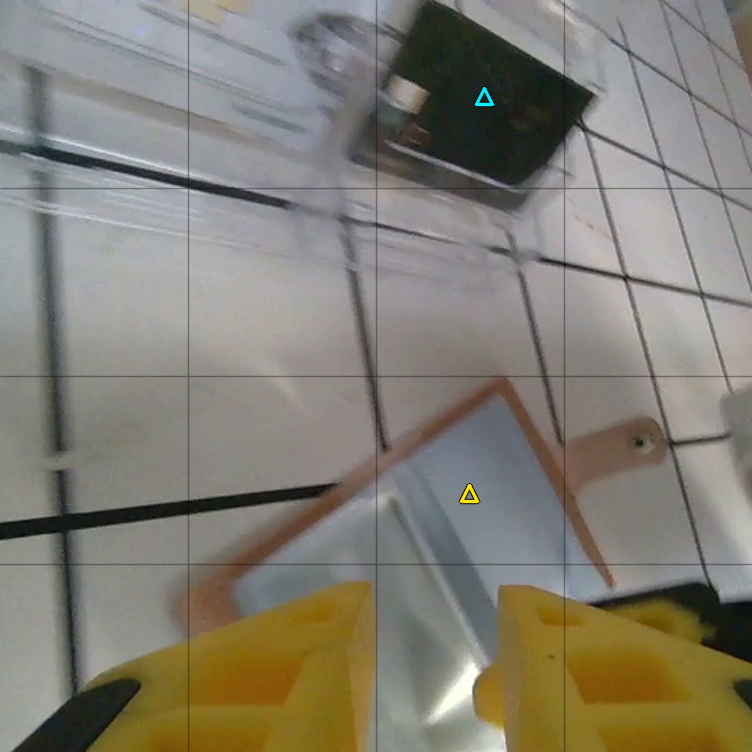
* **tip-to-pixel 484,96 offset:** 18 millimeters right, 66 millimeters up and 164 millimeters forward.
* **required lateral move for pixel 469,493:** Right.
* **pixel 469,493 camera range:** 232 millimeters.
